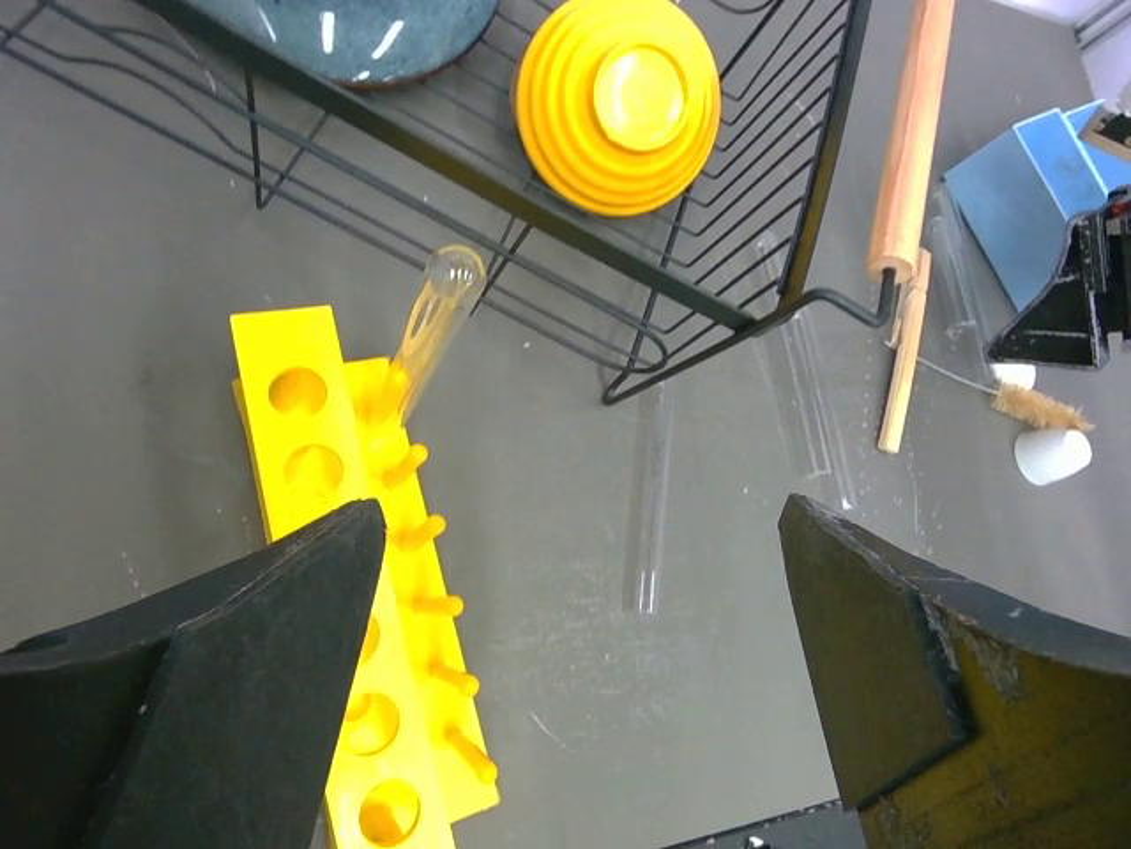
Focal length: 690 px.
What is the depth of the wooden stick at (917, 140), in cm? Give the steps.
Real size ≈ 1.8 cm
Endpoints: (891, 136), (933, 143)
Apparent size = sqrt((933 - 891)^2 + (143 - 136)^2) = 43 px
Distance = focal length * real size / apparent size = 690 * 1.8 / 43 = 28.9 cm
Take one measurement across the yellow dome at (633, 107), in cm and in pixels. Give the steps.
Real size ≈ 12.1 cm
Endpoints: (515, 107), (720, 107)
Apparent size = 720 - 515 = 205 px
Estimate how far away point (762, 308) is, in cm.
48.7
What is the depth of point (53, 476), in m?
0.30
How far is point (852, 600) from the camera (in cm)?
10.9
